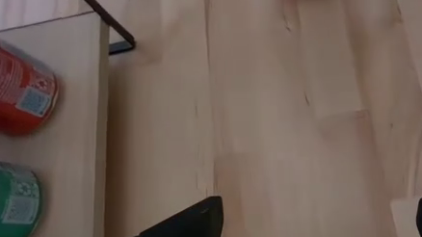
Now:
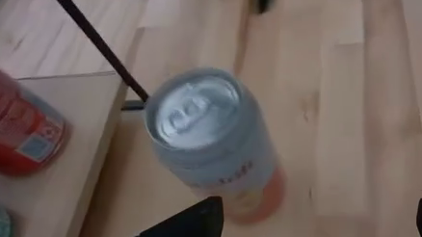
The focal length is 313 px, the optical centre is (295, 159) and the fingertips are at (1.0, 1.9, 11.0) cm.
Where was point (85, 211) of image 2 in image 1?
[104, 159]
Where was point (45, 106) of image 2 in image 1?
[29, 58]
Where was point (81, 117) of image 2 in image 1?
[68, 65]
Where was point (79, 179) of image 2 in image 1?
[88, 127]
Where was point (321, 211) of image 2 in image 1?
[319, 114]
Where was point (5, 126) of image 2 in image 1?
out of view
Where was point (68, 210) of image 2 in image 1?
[88, 158]
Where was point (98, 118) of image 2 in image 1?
[89, 63]
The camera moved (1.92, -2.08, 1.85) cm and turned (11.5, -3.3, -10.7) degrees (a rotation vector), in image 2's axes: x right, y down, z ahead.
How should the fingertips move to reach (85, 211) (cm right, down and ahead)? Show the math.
Match in image 1: (104, 159)
Lens distortion: small
Without the rotation = (104, 159) rotated by (-11.5, 3.3, 10.7) degrees = (124, 188)
Shift in x = 124 - 85 = 39 px
Pixels from centre = 124 - 295 = -171 px
Depth = (focal length * move right - pixels from centre * move ahead) / shift = (313 * 1.92 - (-171) * 1.85) / 39 = (600.96 - (-316.35)) / 39 = 917.31 / 39 = 23.5 cm
Right of the camera ≈ -16.0 cm
Down from the camera ≈ 4.0 cm
Offset = (right, down, depth) - fingertips = (-16.0, 4.0, 23.5) - (1.0, 1.9, 11.0) = (-17.0, 2.1, 12.5) cm
Between the fingers? no
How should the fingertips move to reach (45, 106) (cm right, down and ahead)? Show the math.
Match in image 1: (29, 58)
Lens distortion: small
Without the rotation = (29, 58) rotated by (-11.5, 3.3, 10.7) degrees = (87, 86)
Shift in x = 87 - 45 = 42 px
Pixels from centre = 87 - 295 = -208 px
Depth = (focal length * move right - pixels from centre * move ahead) / shift = (313 * 1.92 - (-208) * 1.85) / 42 = (600.96 - (-384.8)) / 42 = 985.76 / 42 = 23.5 cm
Right of the camera ≈ -19.0 cm
Down from the camera ≈ -4.0 cm
Offset = (right, down, depth) - fingertips = (-19.0, -4.0, 23.5) - (1.0, 1.9, 11.0) = (-20.0, -5.9, 12.5) cm
Between the fingers? no
